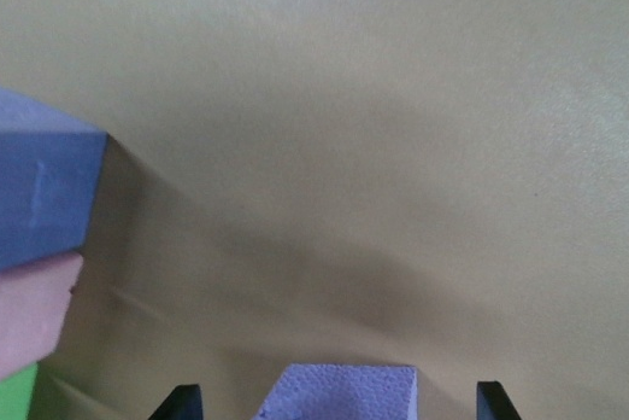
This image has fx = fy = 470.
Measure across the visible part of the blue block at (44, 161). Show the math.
Physical size: about 6.8 cm
Opposite edges: (44, 105), (44, 256)
Apparent size = 256 - 105 = 151 px
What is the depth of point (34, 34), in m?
0.211
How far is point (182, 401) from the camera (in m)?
0.135
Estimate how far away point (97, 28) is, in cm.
20.5
